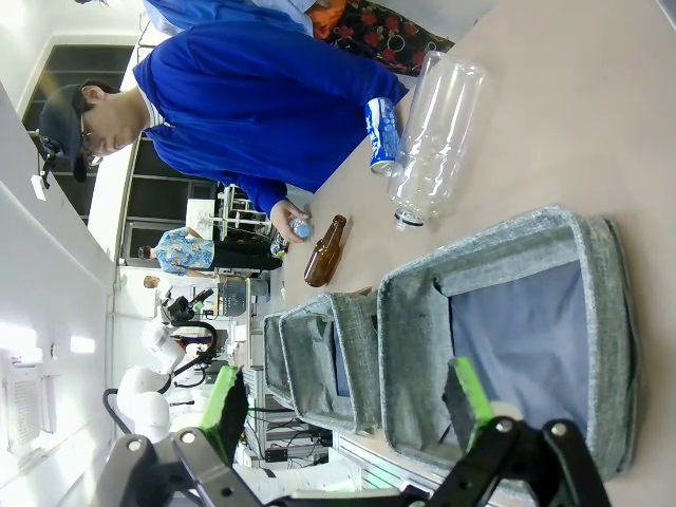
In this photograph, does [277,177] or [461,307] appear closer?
[461,307]

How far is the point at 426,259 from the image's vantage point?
38.4cm

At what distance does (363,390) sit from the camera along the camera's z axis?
0.526m

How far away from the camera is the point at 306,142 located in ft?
2.613

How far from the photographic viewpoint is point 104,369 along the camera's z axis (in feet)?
14.219

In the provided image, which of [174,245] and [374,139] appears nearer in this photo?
[374,139]

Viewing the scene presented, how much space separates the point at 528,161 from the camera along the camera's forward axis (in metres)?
0.357

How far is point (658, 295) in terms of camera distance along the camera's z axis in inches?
8.63

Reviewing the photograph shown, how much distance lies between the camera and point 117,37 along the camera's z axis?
12.363 feet

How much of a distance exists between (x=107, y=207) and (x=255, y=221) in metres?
2.275

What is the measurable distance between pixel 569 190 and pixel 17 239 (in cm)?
325.9

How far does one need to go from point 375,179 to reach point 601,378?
1.788 ft

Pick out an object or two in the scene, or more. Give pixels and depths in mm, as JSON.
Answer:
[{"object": "can", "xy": [382, 134], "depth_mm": 579}]

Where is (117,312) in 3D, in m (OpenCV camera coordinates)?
(-3.199, 0.746, 4.853)

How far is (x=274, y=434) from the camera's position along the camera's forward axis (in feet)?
8.124

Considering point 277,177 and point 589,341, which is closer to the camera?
point 589,341

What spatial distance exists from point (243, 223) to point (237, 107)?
165.59 inches

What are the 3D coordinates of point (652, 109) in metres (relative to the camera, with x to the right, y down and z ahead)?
(0.259, -0.125, 0.218)
